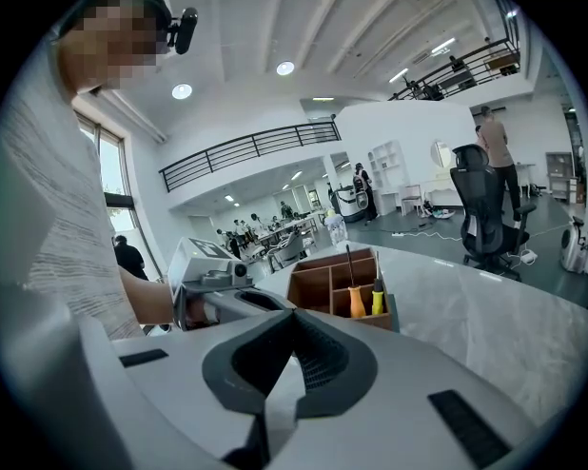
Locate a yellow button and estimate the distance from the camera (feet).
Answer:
not in view
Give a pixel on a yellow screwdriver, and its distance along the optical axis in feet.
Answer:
[377, 299], 0.7 ft
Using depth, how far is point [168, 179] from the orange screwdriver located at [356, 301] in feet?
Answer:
16.7
